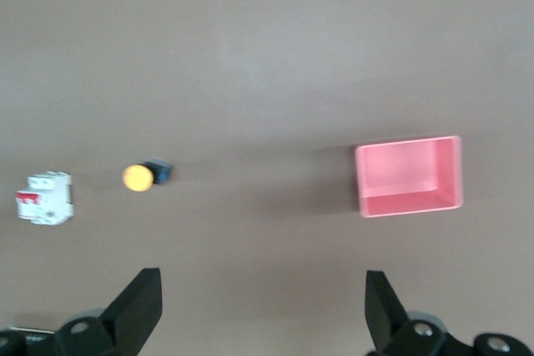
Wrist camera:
The approach-axis offset between the TCP and the yellow button is 34.1 centimetres.
The sideways correction needed to align the end effector with the yellow button is 20.5 centimetres to the left.
